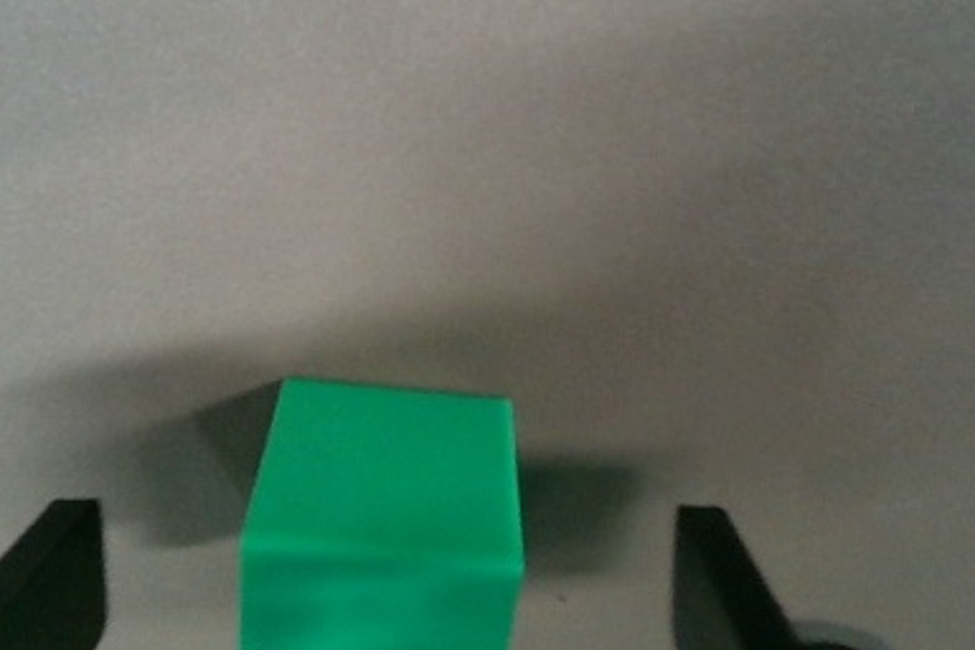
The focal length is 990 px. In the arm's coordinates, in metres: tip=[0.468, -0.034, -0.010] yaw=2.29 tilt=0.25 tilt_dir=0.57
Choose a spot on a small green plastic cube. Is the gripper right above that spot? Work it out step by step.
Small green plastic cube: at (379, 592)
Spot straight below the gripper: (390, 568)
Error right in the image: about 0.004 m
Error up in the image: about 0.029 m, ignoring height (the point only appears below the landing spot because of the viewpoint)
Image right, in the arm's axes = (cos(yaw), sin(yaw)) = (cos(2.29), sin(2.29)) = (-0.659, 0.752)
Image up, in the arm's axes = (-sin(yaw), cos(yaw)) = (-0.752, -0.659)
Move = error right * image right + error up * image up = 0.004 * (-0.659, 0.752) + 0.029 * (-0.752, -0.659) = (-0.024, -0.016) m
Target = tip + move = (0.468, -0.034) + (-0.024, -0.016) = (0.444, -0.050) m
Length of the move = sqrt((-0.024)^2 + (-0.016)^2) = 0.029 m
Lined up (within 0.02 m)? 0.029 >= 0.02, so no
